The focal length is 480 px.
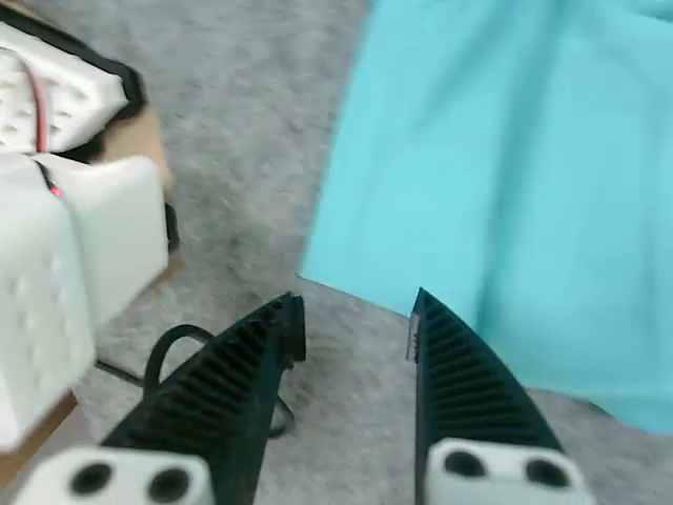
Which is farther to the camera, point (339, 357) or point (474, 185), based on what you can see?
point (339, 357)

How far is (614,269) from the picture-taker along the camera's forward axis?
0.165m

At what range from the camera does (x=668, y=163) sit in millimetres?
146

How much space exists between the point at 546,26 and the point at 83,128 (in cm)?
15.3

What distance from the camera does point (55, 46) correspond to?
0.159 meters

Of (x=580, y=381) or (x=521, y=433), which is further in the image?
(x=580, y=381)

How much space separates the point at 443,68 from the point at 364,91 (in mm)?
26

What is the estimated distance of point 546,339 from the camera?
0.588 ft

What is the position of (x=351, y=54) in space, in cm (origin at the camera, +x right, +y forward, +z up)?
(0.7, 15.3, 6.2)

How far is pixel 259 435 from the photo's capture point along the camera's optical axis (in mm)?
99

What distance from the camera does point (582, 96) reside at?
0.472 ft

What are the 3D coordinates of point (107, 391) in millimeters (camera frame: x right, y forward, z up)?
(-113, 244, -74)

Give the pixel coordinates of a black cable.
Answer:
(157, 357)

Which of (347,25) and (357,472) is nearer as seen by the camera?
(347,25)

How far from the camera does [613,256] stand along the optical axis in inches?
6.43

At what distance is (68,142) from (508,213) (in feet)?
0.511

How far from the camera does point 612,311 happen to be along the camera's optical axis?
171 millimetres

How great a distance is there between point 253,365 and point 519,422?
5.5 cm
